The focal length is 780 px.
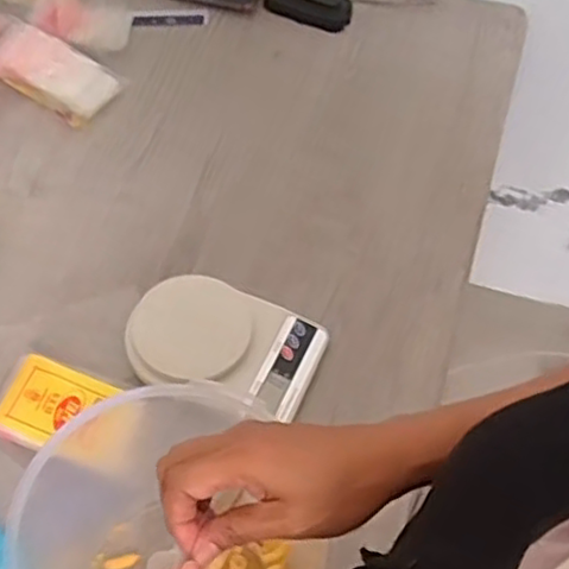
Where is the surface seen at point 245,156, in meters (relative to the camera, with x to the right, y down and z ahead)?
(-0.045, -0.139, 0.881)

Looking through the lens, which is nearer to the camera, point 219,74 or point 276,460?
point 276,460

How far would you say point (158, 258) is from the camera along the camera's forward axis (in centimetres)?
81.4

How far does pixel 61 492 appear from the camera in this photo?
0.667 metres

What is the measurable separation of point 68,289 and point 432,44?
1.798ft

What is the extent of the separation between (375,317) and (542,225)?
2.299 ft

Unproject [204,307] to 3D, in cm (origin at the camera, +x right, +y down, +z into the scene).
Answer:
(-7.8, 2.2, 75.7)

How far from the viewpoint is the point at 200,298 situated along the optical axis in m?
0.761

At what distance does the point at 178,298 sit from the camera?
757 mm

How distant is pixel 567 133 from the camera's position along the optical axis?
1263 millimetres

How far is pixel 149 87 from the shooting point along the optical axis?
3.081 ft

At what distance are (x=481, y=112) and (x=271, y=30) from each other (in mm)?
274

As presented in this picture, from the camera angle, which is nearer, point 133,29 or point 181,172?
point 181,172

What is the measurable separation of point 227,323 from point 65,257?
0.191 metres

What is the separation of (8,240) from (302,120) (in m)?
0.356

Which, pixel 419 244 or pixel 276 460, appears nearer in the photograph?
pixel 276 460

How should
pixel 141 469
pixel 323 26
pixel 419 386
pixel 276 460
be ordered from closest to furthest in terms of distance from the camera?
pixel 276 460, pixel 141 469, pixel 419 386, pixel 323 26

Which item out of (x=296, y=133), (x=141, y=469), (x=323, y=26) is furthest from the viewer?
(x=323, y=26)

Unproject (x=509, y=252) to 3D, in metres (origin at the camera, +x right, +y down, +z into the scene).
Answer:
(0.402, -0.053, 1.484)

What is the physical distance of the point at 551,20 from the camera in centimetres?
114.3

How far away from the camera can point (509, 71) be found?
3.376ft

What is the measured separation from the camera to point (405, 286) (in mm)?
839

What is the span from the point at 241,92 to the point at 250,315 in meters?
0.304
